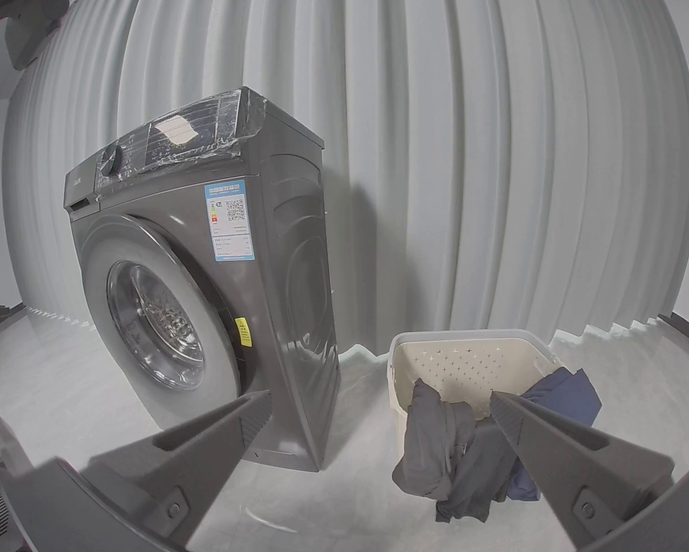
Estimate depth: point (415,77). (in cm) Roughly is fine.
About 65 cm.
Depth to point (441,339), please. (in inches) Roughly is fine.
I'd estimate 22 in.
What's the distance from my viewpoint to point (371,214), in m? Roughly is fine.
0.79 m.
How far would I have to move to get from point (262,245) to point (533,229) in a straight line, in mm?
Roughly 912 mm.
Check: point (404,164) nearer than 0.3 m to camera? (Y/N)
N
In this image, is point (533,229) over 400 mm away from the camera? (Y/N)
Y
